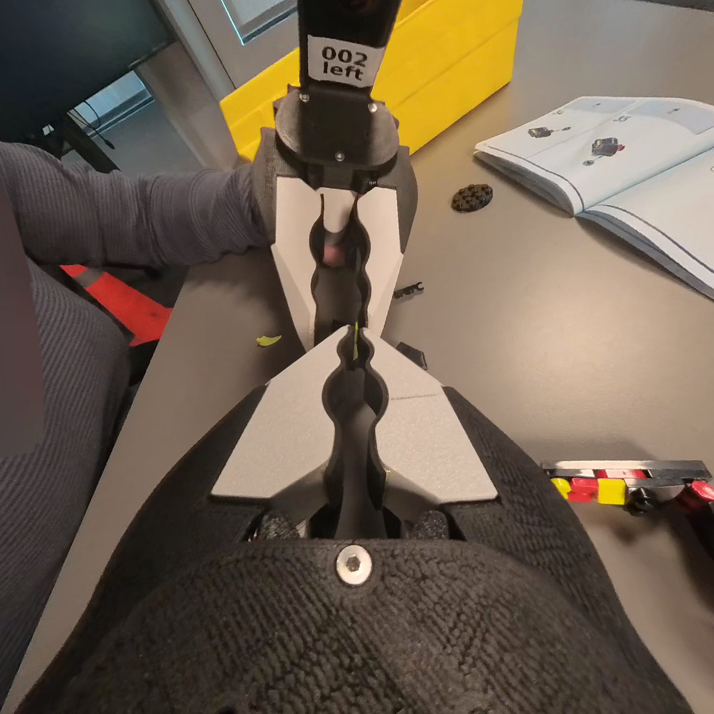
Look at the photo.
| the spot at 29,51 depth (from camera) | 95.3 cm. |
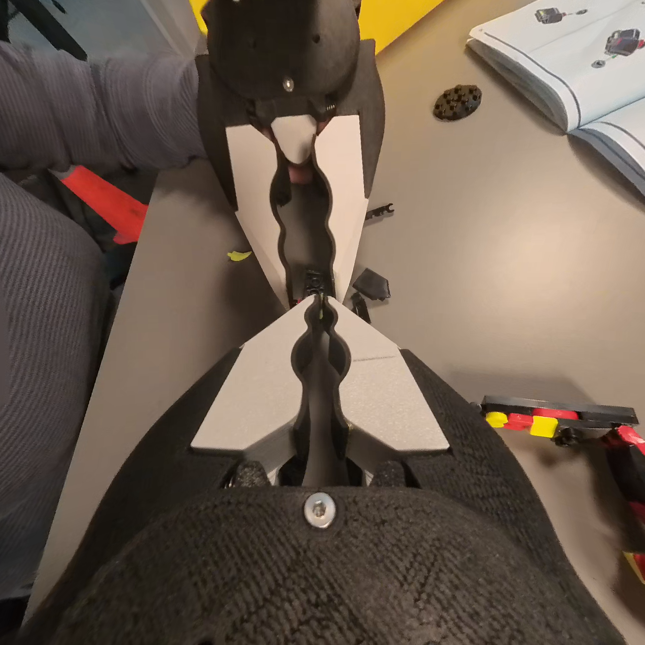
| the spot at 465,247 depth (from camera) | 16.3 cm. |
